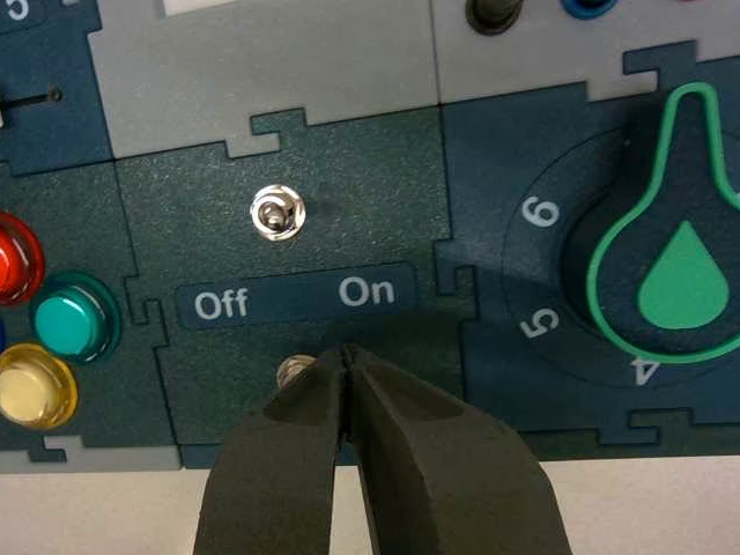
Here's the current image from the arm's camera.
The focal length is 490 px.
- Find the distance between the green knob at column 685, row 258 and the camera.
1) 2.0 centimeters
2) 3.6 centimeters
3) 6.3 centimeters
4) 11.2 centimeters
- 4)
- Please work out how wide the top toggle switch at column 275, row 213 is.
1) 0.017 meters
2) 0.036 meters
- 1)
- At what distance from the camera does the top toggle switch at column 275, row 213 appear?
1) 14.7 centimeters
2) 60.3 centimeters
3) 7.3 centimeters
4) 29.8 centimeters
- 1)
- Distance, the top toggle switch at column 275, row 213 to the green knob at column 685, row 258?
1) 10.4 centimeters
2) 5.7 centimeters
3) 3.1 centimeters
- 1)
